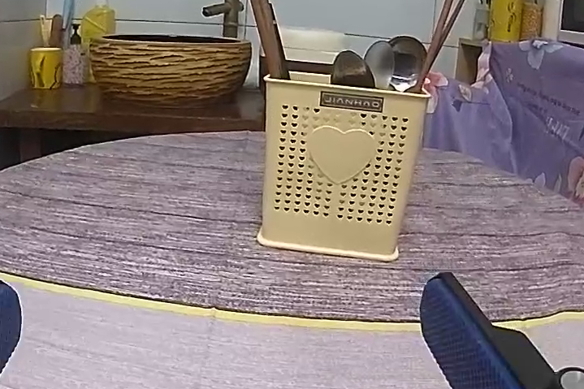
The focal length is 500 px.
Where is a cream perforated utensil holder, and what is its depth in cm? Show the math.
Location: (339, 148)
Edges: (265, 163), (411, 177)
Apparent size = √((411 − 265)² + (177 − 163)²) = 147 px
Physical size ≈ 12.9 cm
Depth = focal length × physical size / apparent size = 500 × 12.9 / 147 = 43.9 cm
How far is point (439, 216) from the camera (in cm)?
53.2
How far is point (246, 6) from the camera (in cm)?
141.8
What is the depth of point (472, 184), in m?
0.634
